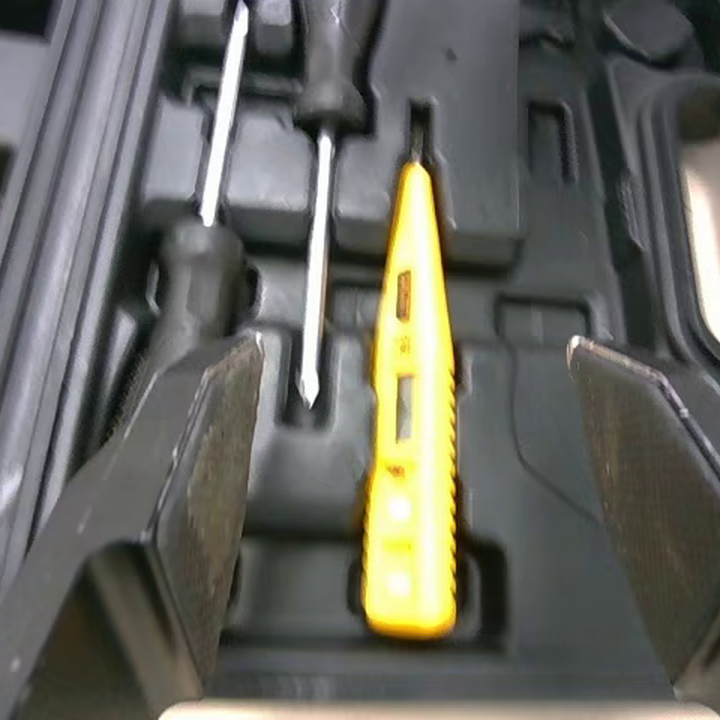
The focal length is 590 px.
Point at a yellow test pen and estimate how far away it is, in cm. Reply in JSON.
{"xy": [407, 450], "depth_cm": 12.8}
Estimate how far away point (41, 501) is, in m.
0.105
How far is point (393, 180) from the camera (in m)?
0.152
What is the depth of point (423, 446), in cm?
12.8
